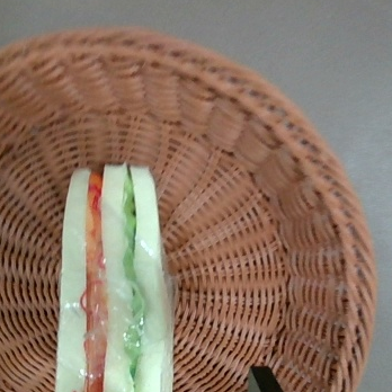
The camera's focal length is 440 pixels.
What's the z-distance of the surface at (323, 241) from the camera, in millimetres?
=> 239
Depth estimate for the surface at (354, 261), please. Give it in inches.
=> 9
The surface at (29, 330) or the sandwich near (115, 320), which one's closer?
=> sandwich near (115, 320)
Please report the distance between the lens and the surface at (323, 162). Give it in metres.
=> 0.22
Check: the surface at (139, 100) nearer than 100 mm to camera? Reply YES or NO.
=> NO
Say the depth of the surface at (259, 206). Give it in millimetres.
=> 272
